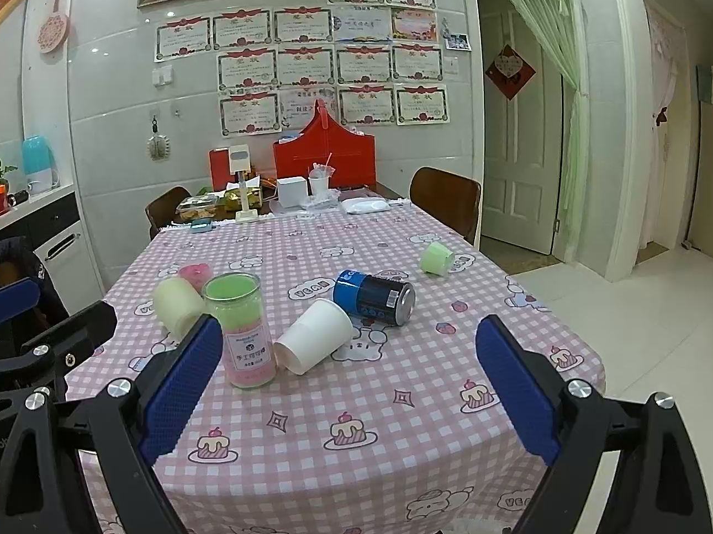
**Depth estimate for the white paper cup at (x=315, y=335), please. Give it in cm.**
39.7

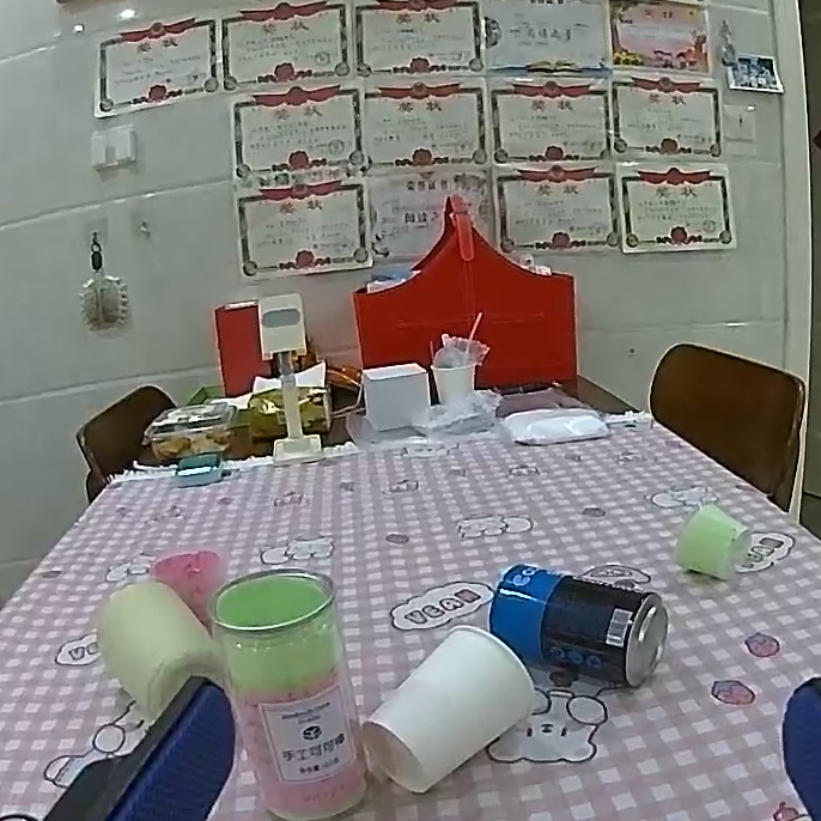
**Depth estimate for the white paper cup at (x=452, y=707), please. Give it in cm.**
39.9

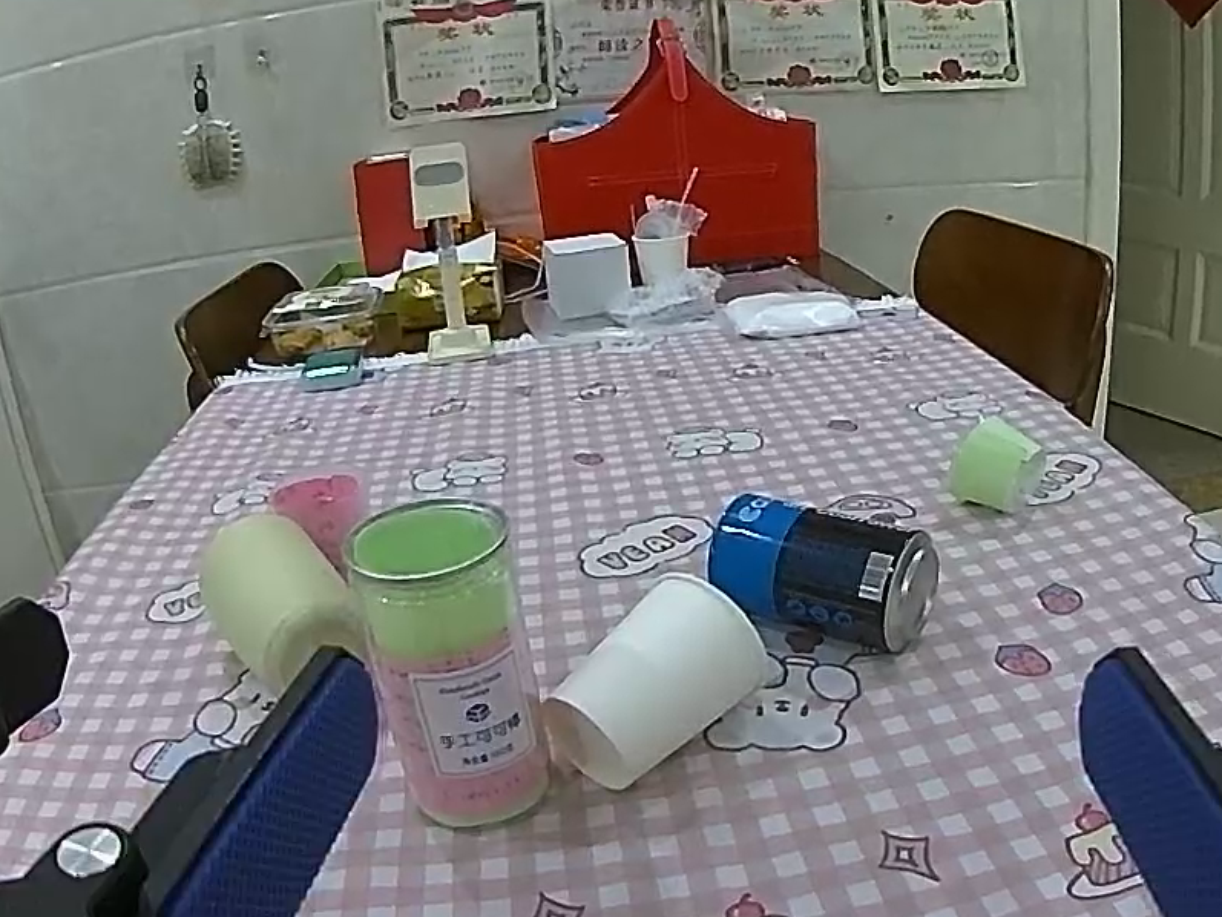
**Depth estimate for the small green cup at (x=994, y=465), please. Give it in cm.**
60.2

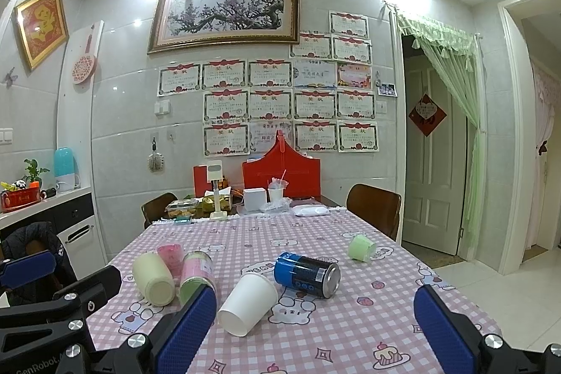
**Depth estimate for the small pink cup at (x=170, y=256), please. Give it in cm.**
49.7

